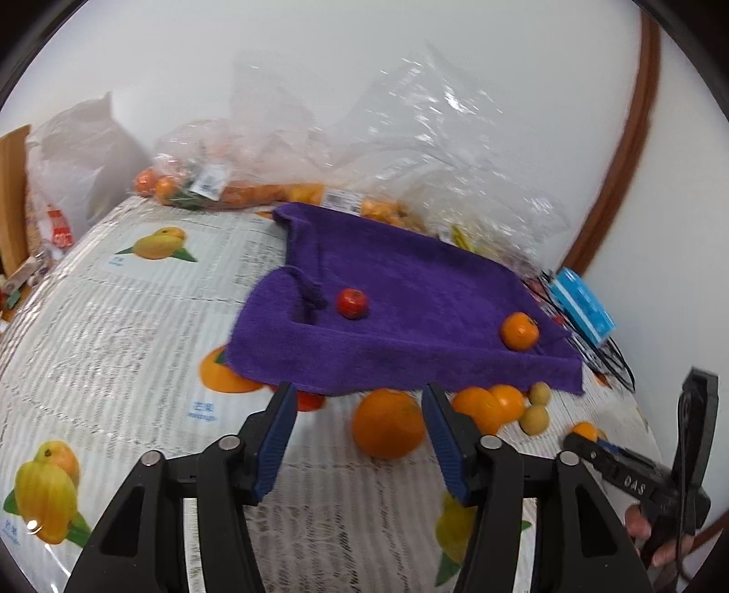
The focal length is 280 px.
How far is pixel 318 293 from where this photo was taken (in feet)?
0.685

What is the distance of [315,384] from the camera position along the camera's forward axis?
0.532 feet

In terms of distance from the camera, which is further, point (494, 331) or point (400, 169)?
point (400, 169)

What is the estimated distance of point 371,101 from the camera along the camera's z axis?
24.9 cm

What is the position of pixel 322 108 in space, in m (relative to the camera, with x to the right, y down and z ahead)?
(-0.061, -0.343, 0.366)

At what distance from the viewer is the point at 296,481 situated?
122mm

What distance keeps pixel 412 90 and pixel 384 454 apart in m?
0.325

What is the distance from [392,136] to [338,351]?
20.8 centimetres

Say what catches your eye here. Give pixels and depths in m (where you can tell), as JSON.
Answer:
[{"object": "red fruit", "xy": [352, 302], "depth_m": 0.216}, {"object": "towel", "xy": [410, 310], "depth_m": 0.266}, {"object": "orange", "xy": [388, 423], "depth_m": 0.133}, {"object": "white bag", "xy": [78, 182]}]

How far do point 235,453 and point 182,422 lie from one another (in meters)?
0.081

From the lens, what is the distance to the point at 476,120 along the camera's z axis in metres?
0.299

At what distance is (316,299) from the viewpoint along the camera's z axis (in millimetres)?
210

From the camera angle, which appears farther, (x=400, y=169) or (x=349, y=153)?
(x=400, y=169)

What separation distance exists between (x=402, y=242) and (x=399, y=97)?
0.592 feet

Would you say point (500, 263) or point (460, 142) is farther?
point (500, 263)

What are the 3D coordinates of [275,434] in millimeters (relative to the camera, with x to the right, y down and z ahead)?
(-27, 38, 82)

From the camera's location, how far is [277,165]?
26.2 centimetres

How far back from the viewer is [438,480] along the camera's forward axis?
0.145 meters
